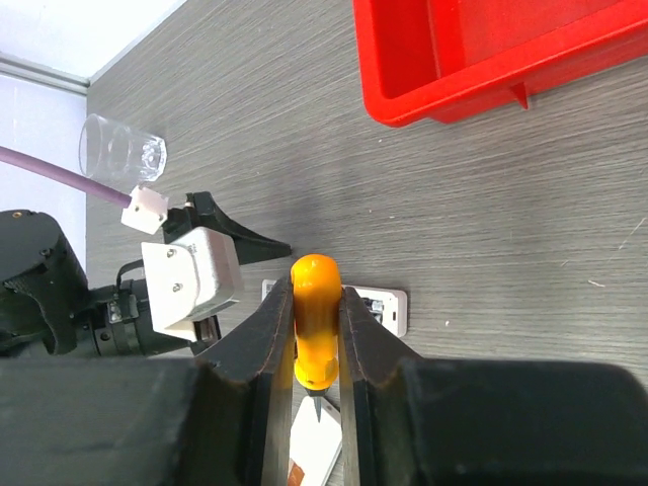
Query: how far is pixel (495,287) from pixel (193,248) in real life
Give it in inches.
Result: 7.6 inches
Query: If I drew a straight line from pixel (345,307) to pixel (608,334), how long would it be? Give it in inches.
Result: 7.6 inches
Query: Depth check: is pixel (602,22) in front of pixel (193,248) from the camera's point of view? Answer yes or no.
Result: yes
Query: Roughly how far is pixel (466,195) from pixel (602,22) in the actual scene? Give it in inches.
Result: 5.1 inches
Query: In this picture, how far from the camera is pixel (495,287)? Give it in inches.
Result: 10.4 inches
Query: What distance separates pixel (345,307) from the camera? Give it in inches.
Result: 4.4 inches
